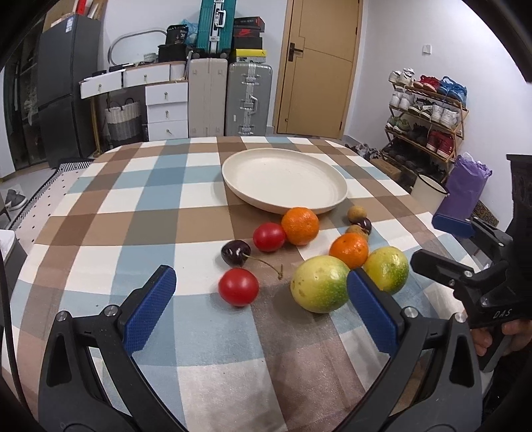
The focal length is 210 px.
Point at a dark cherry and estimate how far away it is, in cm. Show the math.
Position in the image: (235, 253)
Opposite edges: (225, 263), (246, 242)
Apparent span = √((246 − 225)² + (263 − 242)²) = 30 px
True span ≈ 3.0 cm
Depth = focal length × true span / apparent span = 210 × 3.0 / 30 = 21.0 cm
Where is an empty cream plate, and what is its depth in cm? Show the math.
Position in the image: (339, 196)
Opposite edges: (221, 172), (347, 192)
Apparent span = √((347 − 221)² + (192 − 172)²) = 128 px
True span ≈ 21.1 cm
Depth = focal length × true span / apparent span = 210 × 21.1 / 128 = 34.6 cm
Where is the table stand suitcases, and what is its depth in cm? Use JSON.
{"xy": [249, 100], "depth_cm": 156.0}
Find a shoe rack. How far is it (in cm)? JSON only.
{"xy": [426, 123], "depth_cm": 120.5}
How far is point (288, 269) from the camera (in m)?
0.22
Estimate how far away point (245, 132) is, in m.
1.74
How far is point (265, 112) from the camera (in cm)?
163.6
